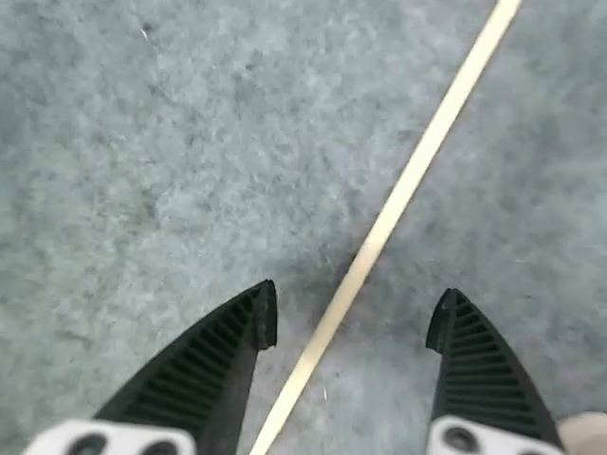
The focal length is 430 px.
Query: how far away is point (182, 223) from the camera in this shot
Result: 147 mm
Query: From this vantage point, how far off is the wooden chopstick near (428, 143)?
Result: 143 mm
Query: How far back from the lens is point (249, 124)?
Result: 142 mm
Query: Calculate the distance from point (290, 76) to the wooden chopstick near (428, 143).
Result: 50 mm
